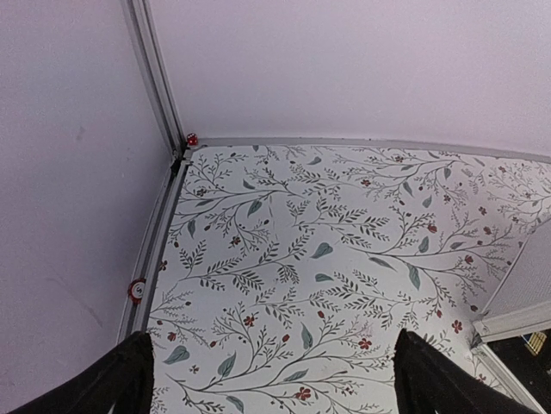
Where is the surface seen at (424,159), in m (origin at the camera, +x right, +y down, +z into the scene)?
(0.273, -0.078, 0.480)

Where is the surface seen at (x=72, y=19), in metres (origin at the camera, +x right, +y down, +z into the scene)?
(-0.224, -0.205, 0.231)

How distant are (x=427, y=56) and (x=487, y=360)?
450mm

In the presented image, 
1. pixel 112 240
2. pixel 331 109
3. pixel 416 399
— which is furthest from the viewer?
pixel 331 109

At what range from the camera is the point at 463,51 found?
370mm

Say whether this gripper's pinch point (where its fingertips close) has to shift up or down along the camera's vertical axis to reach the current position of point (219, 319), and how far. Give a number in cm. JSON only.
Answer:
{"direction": "down", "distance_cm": 8.7}

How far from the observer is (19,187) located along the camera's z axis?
20.0cm

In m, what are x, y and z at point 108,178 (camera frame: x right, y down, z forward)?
(-0.219, -0.033, 0.350)

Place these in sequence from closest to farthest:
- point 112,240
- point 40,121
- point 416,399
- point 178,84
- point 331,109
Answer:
point 416,399 → point 40,121 → point 112,240 → point 178,84 → point 331,109

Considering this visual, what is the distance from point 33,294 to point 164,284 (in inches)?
6.84

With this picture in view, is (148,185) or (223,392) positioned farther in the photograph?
(148,185)

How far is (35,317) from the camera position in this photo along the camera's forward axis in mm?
208

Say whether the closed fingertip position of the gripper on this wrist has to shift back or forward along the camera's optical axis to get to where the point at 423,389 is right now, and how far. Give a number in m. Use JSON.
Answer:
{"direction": "back", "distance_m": 0.023}

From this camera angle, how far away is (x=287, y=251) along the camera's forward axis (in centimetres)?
38.3

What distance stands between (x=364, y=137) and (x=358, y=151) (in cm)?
6.1

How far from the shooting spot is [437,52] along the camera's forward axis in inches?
14.99

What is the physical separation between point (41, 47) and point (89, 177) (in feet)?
0.537

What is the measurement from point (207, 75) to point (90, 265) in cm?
34.1

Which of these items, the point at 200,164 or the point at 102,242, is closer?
the point at 102,242

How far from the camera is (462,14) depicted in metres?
0.322

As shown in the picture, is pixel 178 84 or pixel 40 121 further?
pixel 178 84

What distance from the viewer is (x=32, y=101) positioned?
204mm

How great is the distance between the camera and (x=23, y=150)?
0.202 metres

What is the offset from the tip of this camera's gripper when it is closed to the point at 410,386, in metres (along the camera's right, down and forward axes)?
(0.046, 0.010, -0.016)

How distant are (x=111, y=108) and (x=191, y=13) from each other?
183mm

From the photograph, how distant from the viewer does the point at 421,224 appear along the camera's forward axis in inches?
15.62

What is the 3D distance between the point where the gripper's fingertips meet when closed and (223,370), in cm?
24.5
